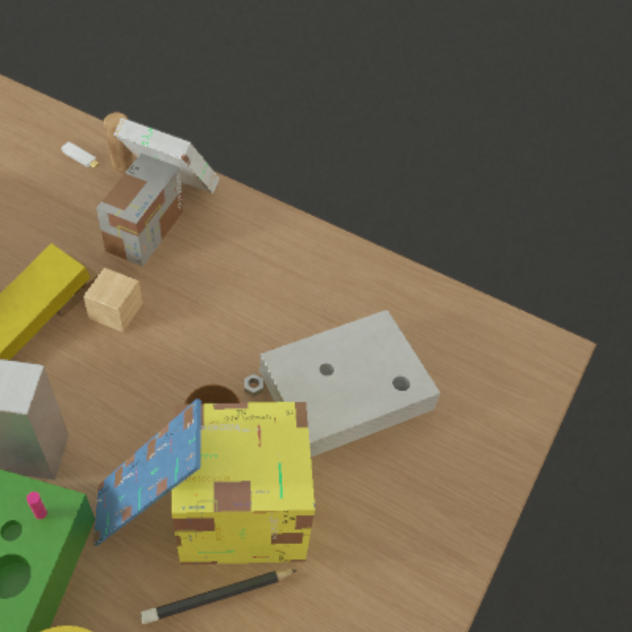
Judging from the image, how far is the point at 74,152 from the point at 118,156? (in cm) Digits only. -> 6
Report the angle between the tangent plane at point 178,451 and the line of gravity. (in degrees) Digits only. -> 32
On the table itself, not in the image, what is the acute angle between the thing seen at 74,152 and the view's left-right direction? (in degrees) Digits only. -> 35
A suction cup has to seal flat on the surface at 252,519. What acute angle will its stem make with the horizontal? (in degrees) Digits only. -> 1
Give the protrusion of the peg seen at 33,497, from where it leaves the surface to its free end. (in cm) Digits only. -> 3
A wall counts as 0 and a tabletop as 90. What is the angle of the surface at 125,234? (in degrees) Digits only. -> 0
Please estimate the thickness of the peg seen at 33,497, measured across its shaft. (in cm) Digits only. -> 1
